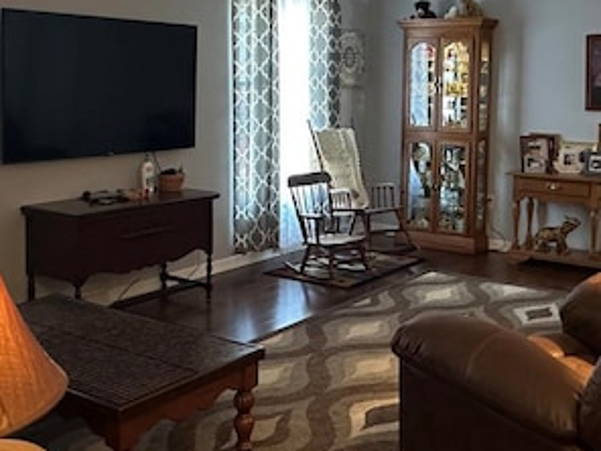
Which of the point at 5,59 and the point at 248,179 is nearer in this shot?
the point at 5,59

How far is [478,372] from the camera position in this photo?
219 cm

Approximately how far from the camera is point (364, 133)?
7.23m

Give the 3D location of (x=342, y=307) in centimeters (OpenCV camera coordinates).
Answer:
(25, 48, 487)

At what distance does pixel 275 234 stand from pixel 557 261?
215 cm

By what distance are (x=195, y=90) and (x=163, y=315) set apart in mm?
1584

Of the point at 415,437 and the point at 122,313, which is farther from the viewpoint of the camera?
the point at 122,313

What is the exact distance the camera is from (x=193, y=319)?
4667mm

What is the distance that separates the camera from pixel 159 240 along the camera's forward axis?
479 cm

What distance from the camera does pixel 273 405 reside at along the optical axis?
138 inches

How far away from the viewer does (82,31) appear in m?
4.55

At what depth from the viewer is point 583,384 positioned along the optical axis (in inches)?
80.5

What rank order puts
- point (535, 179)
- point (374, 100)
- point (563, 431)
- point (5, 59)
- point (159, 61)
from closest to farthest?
point (563, 431) → point (5, 59) → point (159, 61) → point (535, 179) → point (374, 100)

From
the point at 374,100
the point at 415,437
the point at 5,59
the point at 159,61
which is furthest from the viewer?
the point at 374,100

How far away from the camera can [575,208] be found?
243 inches

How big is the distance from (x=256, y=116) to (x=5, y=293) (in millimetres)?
4722

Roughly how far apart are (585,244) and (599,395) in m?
4.51

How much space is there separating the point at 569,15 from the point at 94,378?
482cm

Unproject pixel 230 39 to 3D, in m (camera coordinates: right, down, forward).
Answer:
(-0.50, -1.33, 5.57)

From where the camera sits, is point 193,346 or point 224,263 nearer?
point 193,346

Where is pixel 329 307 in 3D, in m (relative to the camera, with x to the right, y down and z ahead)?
(0.18, 0.48, 4.87)

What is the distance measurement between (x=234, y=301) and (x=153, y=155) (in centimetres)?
109

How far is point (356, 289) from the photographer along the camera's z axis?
17.4 ft
